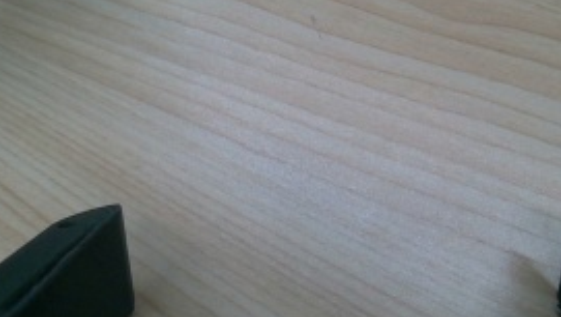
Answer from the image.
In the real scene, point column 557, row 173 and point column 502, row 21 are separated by 0.059 metres, point to point.
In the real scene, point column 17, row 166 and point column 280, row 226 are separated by 0.086 metres, point to point.
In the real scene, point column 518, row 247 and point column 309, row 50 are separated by 0.091 metres, point to point.
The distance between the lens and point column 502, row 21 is 0.156 metres.
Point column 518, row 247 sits 0.119 metres from the camera.
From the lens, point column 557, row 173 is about 0.128 metres away.
